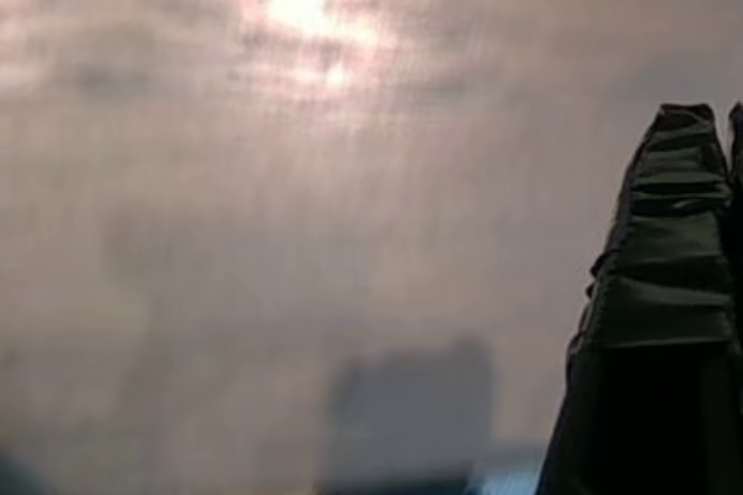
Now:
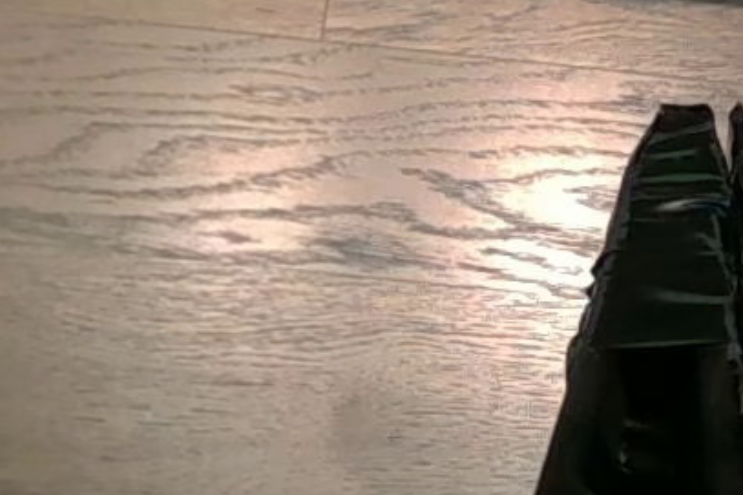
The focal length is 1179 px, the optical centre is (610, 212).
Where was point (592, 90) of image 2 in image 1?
out of view
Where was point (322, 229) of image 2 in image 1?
[59, 64]
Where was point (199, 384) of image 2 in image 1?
out of view
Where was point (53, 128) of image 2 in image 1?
out of view
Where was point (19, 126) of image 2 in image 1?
out of view
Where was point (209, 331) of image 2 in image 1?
out of view
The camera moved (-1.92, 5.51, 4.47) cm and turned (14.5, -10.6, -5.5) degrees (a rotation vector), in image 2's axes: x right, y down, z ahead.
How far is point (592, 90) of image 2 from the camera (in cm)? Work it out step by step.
In image 1: out of view, so can't triangulate
Depth by eye ≈ 64.8 cm
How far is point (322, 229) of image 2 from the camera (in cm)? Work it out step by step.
In image 1: (59, 64)
Lens distortion: small
With the camera's turn undone = (59, 64) rotated by (-14.5, 10.6, 5.5) degrees = (310, 325)
Parallax in y = 325 − 229 = 96 px
Pixels from centre = 325 − 212 = 113 px
Depth = (focal length × move down − pixels from centre × move ahead) ÷ parallax = (1179 × 5.51 − 113 × 4.47) ÷ 96 = (6496.29 − 505.11) ÷ 96 = 5991.18 ÷ 96 = 62.4 cm
